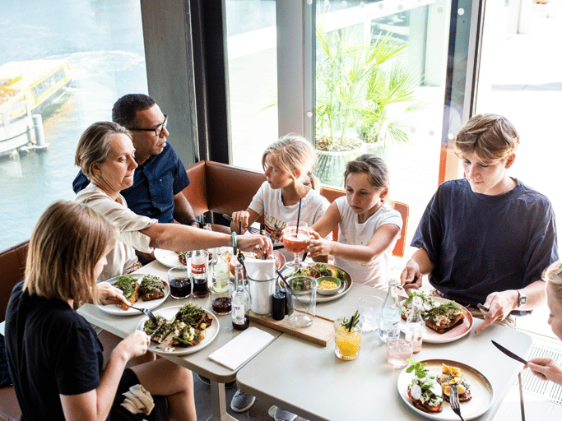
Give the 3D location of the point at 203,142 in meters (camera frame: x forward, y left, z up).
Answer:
(3.97, 0.58, 0.51)

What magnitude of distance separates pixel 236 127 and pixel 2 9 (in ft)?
5.42

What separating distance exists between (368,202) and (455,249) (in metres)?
0.42

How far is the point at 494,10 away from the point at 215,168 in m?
1.86

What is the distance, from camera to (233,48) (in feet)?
12.2

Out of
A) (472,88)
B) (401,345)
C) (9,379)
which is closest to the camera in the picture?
(401,345)

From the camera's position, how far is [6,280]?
2.29 metres

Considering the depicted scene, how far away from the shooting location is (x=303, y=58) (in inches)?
136

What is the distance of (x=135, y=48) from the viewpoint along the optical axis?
375 cm

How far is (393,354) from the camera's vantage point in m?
1.67

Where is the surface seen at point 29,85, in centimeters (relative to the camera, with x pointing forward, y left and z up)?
(311, 149, 74)

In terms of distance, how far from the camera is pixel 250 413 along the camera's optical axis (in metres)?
2.52

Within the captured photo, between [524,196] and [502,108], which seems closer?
[524,196]

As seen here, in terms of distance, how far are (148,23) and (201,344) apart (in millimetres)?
2709

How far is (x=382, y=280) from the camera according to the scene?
2.48 m

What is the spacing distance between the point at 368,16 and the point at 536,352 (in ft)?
7.07

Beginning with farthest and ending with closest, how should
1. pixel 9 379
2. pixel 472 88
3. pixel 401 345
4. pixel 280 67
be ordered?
1. pixel 280 67
2. pixel 472 88
3. pixel 9 379
4. pixel 401 345

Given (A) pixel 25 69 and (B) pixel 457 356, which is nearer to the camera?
(B) pixel 457 356

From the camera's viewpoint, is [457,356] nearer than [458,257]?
Yes

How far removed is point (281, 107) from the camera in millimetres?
3618

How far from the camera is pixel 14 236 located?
10.4 ft

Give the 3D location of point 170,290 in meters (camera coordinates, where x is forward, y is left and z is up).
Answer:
(2.10, 0.44, -0.32)

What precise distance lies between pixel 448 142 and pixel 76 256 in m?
2.31
